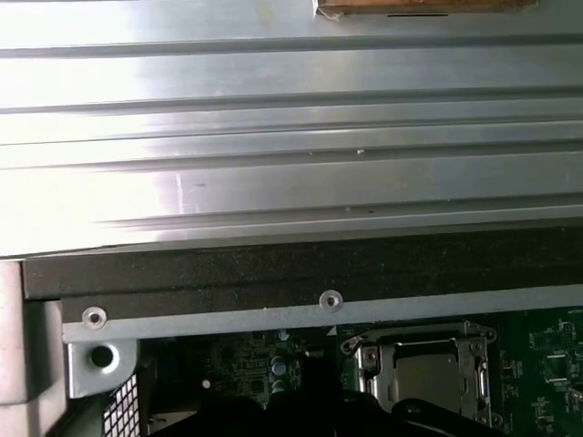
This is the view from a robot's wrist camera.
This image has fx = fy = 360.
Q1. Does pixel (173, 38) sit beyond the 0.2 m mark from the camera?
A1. Yep

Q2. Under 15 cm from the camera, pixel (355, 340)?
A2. Nope

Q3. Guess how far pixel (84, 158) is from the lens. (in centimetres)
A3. Its depth is about 24.2 cm.

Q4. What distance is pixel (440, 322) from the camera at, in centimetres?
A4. It's 23.1 cm away.

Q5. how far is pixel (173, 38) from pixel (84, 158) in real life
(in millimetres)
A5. Roughly 102 mm.

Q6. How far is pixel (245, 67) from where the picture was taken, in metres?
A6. About 0.249 m.

